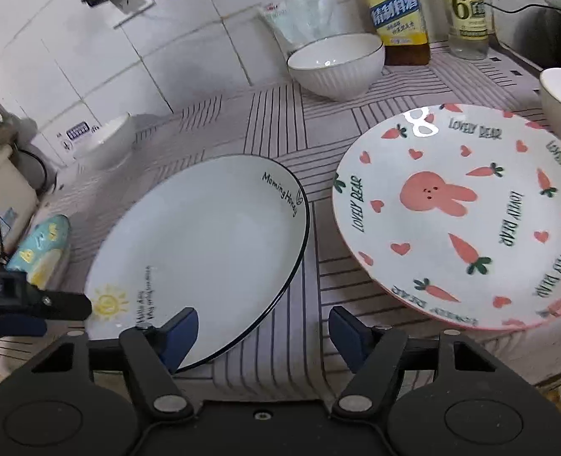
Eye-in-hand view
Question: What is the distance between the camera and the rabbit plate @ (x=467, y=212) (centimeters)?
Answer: 18.3

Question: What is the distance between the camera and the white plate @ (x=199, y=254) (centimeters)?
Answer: 24.5

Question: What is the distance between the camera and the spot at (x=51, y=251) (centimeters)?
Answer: 35.1

